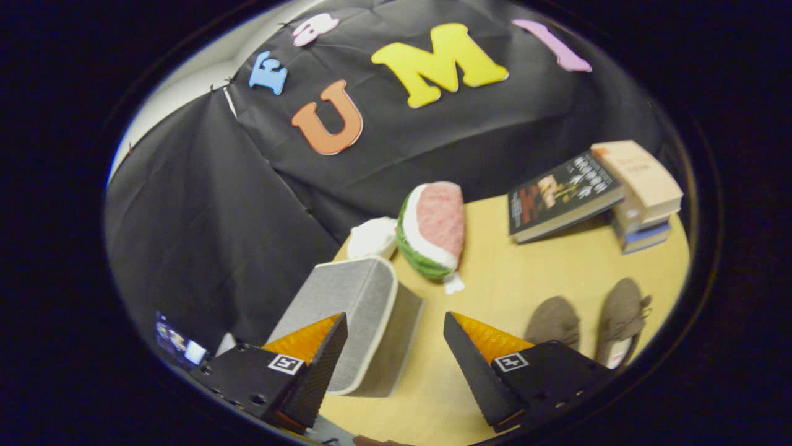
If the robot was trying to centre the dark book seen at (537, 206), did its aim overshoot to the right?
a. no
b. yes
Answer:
a. no
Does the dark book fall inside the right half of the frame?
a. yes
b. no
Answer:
a. yes
